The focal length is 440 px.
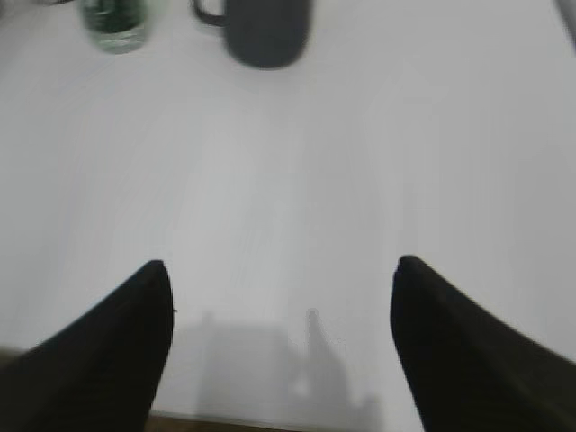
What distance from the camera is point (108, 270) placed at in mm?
299

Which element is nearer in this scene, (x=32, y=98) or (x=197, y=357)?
(x=197, y=357)

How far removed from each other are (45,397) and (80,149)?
32.8 cm

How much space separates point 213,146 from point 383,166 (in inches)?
5.63

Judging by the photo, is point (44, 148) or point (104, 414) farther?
point (44, 148)

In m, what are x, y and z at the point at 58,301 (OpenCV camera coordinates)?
(-0.148, 0.065, 0.284)

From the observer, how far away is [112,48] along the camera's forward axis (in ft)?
1.34

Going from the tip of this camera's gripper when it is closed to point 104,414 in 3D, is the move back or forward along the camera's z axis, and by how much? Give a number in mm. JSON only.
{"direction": "back", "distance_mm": 42}

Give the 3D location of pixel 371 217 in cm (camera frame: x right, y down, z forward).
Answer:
(6.2, 1.4, 33.9)

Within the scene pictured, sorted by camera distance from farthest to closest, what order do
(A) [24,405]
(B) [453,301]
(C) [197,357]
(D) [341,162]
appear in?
(D) [341,162], (C) [197,357], (B) [453,301], (A) [24,405]

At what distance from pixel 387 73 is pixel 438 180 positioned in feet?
0.44

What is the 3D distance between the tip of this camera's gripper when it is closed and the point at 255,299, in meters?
0.18

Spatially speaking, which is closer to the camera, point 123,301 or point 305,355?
point 123,301

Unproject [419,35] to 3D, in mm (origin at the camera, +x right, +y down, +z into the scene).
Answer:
(140, -177, 478)

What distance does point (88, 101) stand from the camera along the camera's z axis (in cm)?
38.7

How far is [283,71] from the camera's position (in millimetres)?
428

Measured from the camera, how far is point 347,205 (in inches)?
13.55

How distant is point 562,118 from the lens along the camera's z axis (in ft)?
1.37

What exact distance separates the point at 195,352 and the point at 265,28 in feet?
0.92

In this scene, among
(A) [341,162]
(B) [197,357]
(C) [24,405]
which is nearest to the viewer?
(C) [24,405]

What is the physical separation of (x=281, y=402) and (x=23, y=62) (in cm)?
37.4

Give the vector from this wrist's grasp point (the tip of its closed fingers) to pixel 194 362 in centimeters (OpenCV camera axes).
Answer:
(-5.7, 7.3, 14.8)

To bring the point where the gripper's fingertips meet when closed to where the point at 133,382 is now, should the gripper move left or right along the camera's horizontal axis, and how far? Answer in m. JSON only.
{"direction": "left", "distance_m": 0.032}

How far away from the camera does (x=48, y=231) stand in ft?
1.02

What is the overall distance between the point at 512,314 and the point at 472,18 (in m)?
0.35

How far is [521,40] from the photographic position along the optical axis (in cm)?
48.4

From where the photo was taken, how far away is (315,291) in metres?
0.30
